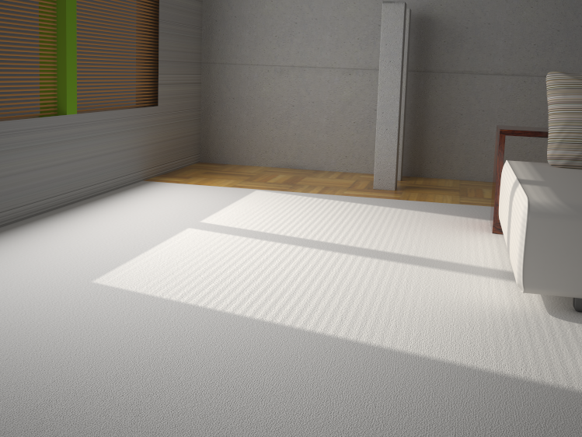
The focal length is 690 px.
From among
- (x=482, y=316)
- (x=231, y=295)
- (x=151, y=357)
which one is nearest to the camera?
(x=151, y=357)

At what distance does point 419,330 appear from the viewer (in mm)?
2896

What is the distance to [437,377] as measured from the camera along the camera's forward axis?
2.46 metres

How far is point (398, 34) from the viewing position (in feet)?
19.4

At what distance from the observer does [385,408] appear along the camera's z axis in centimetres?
223

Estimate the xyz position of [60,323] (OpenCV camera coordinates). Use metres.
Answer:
(-0.93, 0.42, 2.89)

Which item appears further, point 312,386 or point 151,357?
point 151,357

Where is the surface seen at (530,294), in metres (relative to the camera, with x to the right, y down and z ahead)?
(1.19, 0.38, 3.39)

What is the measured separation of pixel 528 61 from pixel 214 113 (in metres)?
3.34

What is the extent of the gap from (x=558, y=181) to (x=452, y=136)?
337cm

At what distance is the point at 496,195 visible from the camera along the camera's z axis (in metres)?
4.60

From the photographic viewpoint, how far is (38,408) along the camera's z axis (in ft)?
7.24

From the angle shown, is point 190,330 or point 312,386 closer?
point 312,386

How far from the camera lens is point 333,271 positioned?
12.1 ft

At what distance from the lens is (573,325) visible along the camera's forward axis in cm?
299

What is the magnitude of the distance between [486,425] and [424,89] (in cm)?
519

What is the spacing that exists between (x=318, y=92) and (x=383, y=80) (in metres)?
1.25

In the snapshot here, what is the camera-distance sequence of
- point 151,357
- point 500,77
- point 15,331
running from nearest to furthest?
point 151,357 → point 15,331 → point 500,77

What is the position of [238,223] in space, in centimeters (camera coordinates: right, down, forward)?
(-36, 3, 474)

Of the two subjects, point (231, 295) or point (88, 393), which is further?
point (231, 295)

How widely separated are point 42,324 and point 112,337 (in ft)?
1.07

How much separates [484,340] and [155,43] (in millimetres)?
4706

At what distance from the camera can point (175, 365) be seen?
2525 mm
